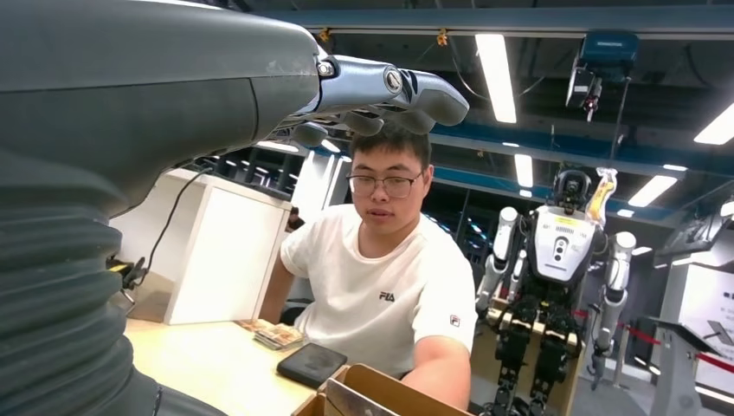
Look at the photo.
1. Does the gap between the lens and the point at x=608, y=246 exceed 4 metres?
No.
